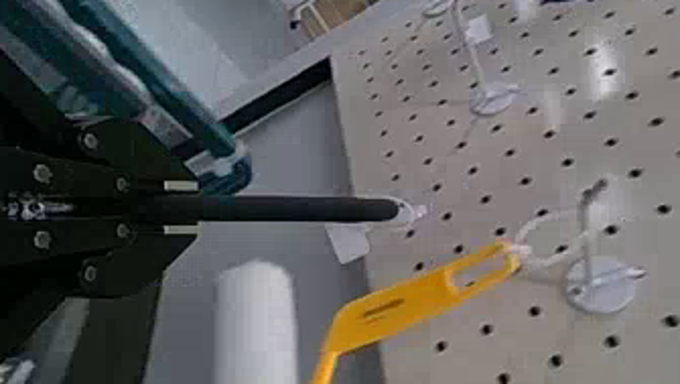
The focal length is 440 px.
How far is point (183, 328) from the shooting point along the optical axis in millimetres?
436

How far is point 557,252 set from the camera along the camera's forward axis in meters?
0.25

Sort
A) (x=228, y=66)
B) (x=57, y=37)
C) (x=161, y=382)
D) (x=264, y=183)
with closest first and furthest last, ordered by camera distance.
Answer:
(x=57, y=37)
(x=161, y=382)
(x=264, y=183)
(x=228, y=66)

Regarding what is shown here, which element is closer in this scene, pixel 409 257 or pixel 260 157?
pixel 409 257

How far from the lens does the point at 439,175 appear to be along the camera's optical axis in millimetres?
329

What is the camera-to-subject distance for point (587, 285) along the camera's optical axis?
22.1cm

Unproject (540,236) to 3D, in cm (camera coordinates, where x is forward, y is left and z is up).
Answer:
(25.8, -12.3, -2.7)

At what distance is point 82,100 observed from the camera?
0.35m

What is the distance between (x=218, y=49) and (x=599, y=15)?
2868 millimetres

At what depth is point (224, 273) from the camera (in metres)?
0.23

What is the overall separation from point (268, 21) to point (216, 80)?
1.71 metres

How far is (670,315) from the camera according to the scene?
199mm

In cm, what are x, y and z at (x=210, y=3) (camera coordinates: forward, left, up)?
(313.3, 88.3, 129.8)

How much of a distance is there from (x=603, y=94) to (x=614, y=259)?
0.419ft

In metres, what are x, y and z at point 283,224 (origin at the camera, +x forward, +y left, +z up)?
(0.442, 0.055, -0.033)

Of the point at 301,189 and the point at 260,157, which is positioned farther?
the point at 260,157

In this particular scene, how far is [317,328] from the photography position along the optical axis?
34.6cm

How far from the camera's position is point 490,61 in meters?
0.37

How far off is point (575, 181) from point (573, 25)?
0.511ft

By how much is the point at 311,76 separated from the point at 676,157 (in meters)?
0.41

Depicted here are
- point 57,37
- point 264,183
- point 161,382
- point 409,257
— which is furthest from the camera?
point 264,183

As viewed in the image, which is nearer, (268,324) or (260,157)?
(268,324)

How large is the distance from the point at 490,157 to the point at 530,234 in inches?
2.89
